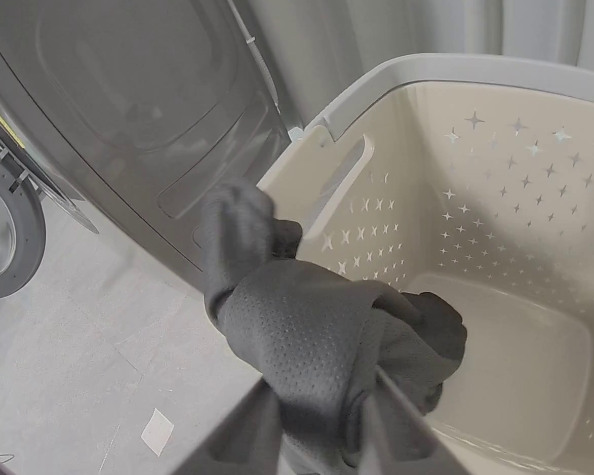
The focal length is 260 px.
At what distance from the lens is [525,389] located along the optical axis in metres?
0.267

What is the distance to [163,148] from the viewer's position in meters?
0.335

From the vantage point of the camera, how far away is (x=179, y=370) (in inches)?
20.17

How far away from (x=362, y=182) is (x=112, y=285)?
3.003 ft

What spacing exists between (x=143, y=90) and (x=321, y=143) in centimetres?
27.7

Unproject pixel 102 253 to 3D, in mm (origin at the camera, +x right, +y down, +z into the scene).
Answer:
(-804, 73, 948)

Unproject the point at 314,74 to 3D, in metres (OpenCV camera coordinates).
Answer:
(0.042, -0.426, 0.615)

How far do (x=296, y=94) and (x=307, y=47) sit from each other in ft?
0.416

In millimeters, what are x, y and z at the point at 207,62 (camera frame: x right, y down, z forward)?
(-148, -279, 361)

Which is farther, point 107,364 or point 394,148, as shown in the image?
point 107,364

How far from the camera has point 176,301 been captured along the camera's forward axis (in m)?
0.634

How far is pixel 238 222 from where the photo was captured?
119 mm

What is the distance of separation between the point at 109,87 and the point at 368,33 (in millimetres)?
508

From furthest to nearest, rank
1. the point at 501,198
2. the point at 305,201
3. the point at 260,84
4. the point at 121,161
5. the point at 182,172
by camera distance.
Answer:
the point at 260,84
the point at 182,172
the point at 121,161
the point at 501,198
the point at 305,201

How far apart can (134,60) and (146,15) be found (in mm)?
70

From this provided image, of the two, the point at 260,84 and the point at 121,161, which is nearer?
the point at 121,161

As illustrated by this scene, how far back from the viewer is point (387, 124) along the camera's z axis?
225 mm

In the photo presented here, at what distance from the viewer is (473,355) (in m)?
0.330

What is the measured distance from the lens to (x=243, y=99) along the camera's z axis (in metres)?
0.443

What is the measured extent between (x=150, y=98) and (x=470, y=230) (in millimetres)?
464

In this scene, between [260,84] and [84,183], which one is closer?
[84,183]

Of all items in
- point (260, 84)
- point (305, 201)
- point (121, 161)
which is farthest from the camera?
point (260, 84)

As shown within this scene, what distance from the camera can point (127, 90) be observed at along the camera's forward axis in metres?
0.272
